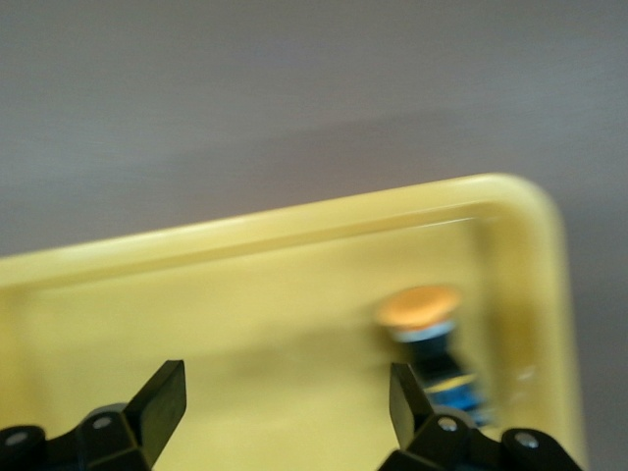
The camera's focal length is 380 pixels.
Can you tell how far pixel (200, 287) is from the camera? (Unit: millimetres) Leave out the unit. 224
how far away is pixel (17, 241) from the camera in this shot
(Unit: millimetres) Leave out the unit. 221
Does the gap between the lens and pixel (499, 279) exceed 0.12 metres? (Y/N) Y
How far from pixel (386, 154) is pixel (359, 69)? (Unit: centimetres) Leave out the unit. 4.9
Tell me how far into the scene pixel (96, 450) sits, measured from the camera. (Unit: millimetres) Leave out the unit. 97
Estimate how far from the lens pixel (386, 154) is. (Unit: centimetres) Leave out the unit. 21.6
